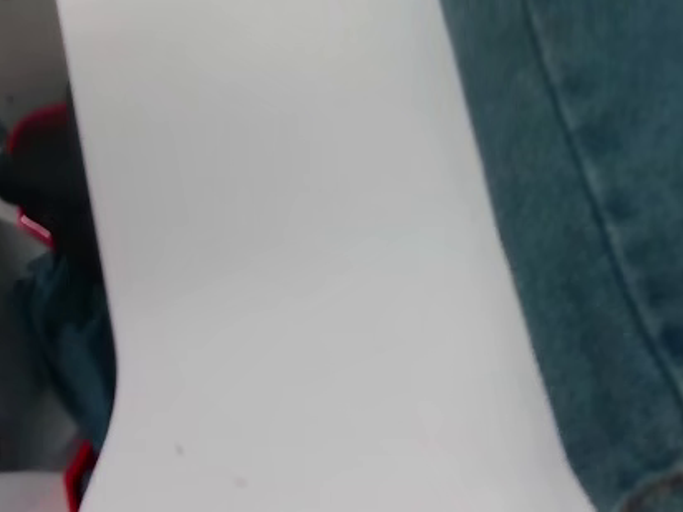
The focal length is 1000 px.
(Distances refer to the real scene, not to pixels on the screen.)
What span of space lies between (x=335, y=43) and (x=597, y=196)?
8.4cm

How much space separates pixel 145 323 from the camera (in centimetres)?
26.9

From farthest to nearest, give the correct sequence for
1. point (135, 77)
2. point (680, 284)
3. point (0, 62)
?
point (0, 62)
point (135, 77)
point (680, 284)

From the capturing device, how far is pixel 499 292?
24.5cm

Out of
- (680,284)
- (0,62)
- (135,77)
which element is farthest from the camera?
(0,62)

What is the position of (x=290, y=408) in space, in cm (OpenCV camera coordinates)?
(-1.2, 3.8, 25.3)

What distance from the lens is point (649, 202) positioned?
9.20 inches

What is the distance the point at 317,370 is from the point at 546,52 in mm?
98

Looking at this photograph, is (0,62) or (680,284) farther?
(0,62)

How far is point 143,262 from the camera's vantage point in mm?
273

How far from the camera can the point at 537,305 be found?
24.0 cm

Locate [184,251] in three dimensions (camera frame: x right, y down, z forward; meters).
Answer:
(-0.041, -0.001, 0.270)

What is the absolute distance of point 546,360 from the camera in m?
0.237

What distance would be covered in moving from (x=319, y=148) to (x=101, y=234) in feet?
0.210

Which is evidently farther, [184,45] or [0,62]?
[0,62]

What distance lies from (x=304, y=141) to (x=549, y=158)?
0.066 metres

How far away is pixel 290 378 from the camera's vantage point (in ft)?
0.836

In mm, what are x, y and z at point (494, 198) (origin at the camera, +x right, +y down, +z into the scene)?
(38, -15, 249)

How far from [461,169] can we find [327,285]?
0.045 metres

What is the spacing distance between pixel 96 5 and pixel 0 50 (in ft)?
1.814

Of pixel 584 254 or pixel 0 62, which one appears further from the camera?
pixel 0 62

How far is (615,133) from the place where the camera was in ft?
0.786

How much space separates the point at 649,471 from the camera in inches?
8.65
